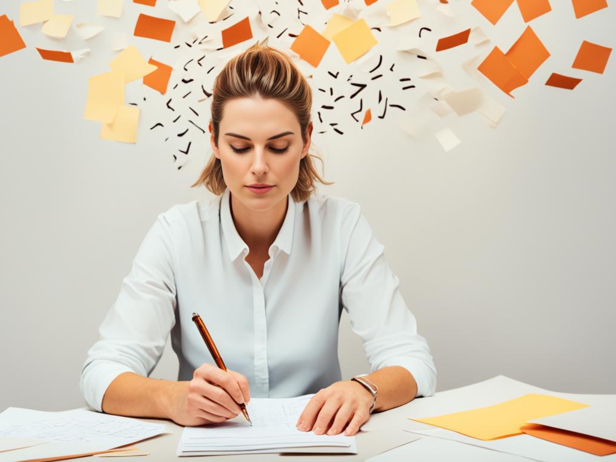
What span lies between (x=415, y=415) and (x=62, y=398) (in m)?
1.15

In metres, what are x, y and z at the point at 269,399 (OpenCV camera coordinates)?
(-0.06, 0.28, 1.09)

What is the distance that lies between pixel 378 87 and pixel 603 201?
2.20 ft

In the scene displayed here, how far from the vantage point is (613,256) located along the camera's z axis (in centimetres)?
177

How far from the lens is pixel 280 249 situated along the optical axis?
138 cm

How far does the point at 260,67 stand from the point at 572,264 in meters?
1.03

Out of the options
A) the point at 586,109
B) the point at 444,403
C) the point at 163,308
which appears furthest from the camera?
the point at 586,109

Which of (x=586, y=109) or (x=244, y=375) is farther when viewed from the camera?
(x=586, y=109)

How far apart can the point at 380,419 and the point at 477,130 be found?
39.8 inches

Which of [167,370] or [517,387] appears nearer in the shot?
[517,387]

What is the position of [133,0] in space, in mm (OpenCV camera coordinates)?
(-460, -607, 1730)

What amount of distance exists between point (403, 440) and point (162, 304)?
59 centimetres

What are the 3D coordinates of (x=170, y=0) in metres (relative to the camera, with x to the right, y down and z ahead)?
(-0.36, -0.61, 1.73)

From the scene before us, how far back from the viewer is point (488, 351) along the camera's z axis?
1.82 metres

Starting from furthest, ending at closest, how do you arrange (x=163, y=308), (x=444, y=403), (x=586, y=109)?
(x=586, y=109) > (x=163, y=308) > (x=444, y=403)

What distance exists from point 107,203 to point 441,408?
1109 millimetres

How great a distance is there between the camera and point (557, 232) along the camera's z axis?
1777mm

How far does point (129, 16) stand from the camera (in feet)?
5.70

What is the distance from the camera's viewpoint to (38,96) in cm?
173

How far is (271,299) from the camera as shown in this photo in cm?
135

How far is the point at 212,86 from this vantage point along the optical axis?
5.82 feet

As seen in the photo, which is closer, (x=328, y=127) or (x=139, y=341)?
(x=139, y=341)

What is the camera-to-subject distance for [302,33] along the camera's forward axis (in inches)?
69.0
